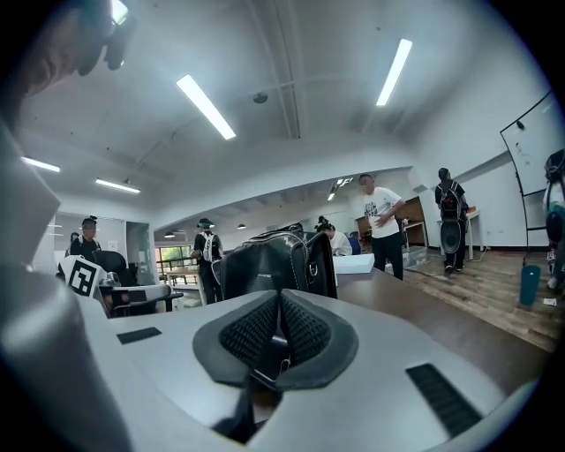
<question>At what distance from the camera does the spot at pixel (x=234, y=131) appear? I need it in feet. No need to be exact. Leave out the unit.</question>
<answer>6</answer>
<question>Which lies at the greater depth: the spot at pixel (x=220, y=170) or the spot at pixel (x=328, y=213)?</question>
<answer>spot at pixel (x=328, y=213)</answer>
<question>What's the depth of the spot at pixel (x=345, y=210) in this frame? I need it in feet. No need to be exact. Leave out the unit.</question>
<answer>20</answer>
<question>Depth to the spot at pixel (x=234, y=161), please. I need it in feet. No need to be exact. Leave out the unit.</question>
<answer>11</answer>
